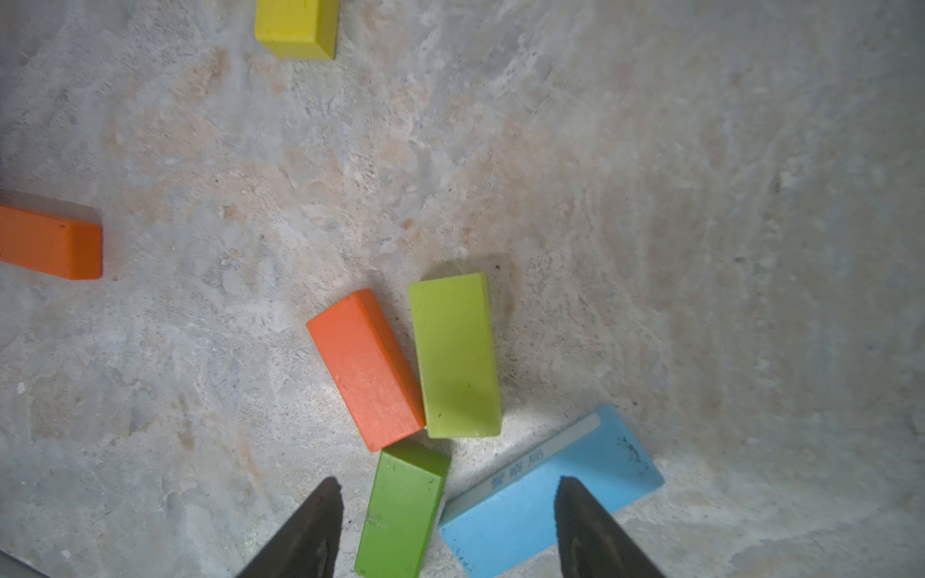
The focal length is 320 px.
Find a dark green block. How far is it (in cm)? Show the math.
Pixel: (400, 510)
Opposite edges: (368, 504), (434, 520)
Size in pixels = √((434 - 368)² + (520 - 504)²) = 68 px
True size ≈ 3.0 cm
Depth = focal length · true size / size in pixels = 320 · 3.0 / 68 = 14.1 cm
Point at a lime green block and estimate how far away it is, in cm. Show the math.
Pixel: (455, 354)
Opposite edges: (446, 277), (466, 437)
Size in pixels = √((466 - 446)² + (437 - 277)²) = 161 px
True size ≈ 6.1 cm
Depth = focal length · true size / size in pixels = 320 · 6.1 / 161 = 12.1 cm
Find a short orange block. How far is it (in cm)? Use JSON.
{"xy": [365, 371], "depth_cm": 13.9}
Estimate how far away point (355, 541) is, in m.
0.169
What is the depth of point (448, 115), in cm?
13.4
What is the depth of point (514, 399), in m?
0.141
